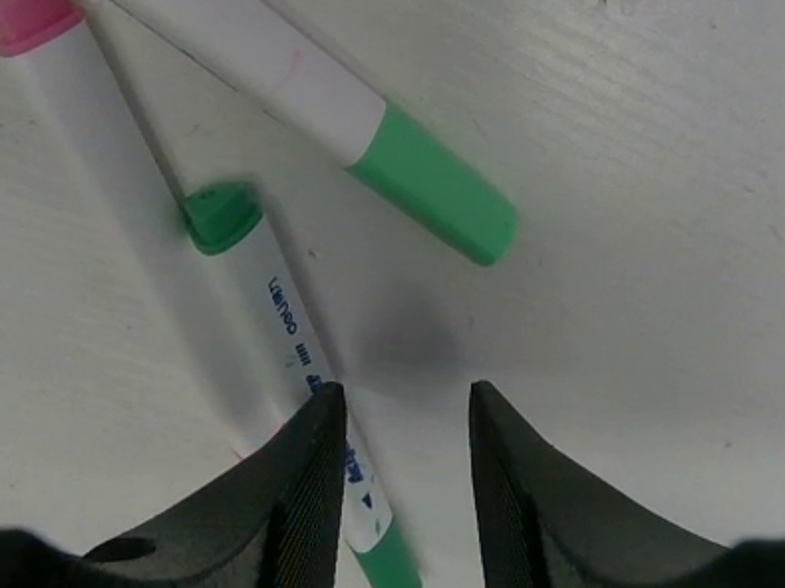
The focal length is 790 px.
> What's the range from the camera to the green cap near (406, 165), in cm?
The green cap near (406, 165) sits about 12.1 centimeters away.
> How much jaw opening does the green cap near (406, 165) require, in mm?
Maybe 12 millimeters.
